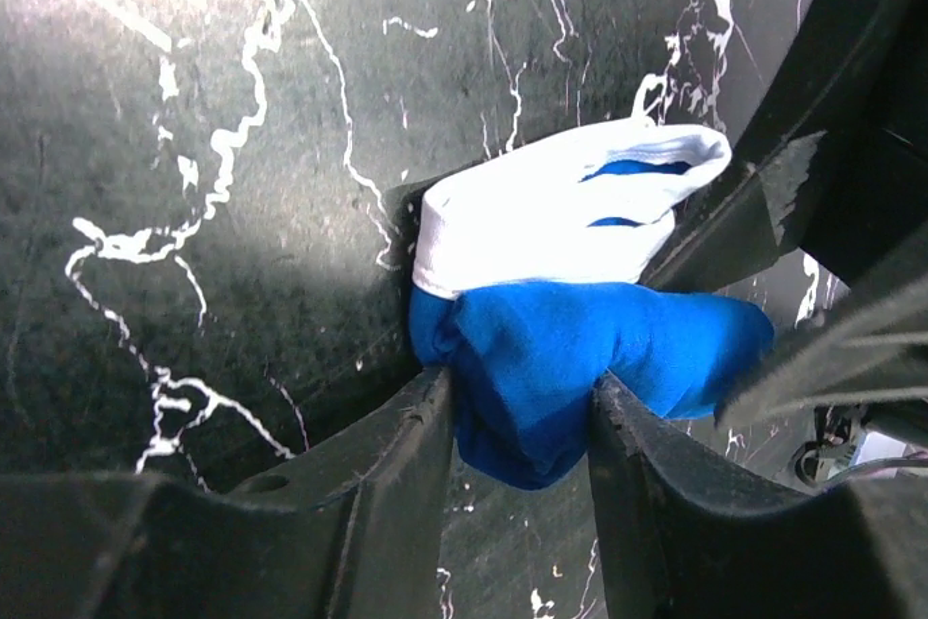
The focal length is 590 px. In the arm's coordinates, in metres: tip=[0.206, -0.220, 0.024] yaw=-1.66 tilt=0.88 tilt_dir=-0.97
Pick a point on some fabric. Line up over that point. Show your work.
Fabric: at (549, 223)
Where the gripper would land: (477, 356)
Gap right in the image ~ 0.012 m
Gap up in the image ~ 0.038 m
Image right, in the arm's axes = (cos(yaw), sin(yaw)) = (cos(-1.66), sin(-1.66)) = (-0.089, -0.996)
Image up, in the arm's axes = (-sin(yaw), cos(yaw)) = (0.996, -0.089)
Move = gap right * image right + gap up * image up = 0.012 * (-0.089, -0.996) + 0.038 * (0.996, -0.089) = (0.037, -0.015) m
New position = tip + move = (0.206, -0.220) + (0.037, -0.015) = (0.243, -0.235) m
Distance to move = sqrt(0.037**2 + (-0.015)**2) = 0.040 m
Lined up before moving (within 0.02 m)? 0.040 >= 0.02, so no
